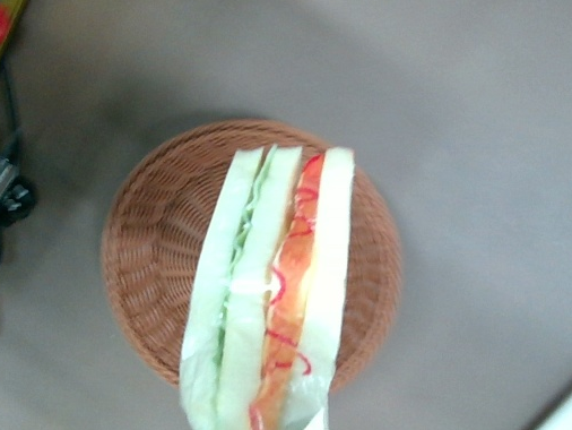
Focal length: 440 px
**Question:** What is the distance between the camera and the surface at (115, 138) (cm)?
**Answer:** 48.1 cm

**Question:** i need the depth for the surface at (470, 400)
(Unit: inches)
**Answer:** 18.7 in

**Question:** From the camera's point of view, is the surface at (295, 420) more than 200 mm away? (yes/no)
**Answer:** no

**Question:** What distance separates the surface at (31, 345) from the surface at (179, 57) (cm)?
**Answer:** 38.1 cm

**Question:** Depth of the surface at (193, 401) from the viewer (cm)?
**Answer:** 12.2 cm

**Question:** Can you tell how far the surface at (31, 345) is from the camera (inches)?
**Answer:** 21.1 in

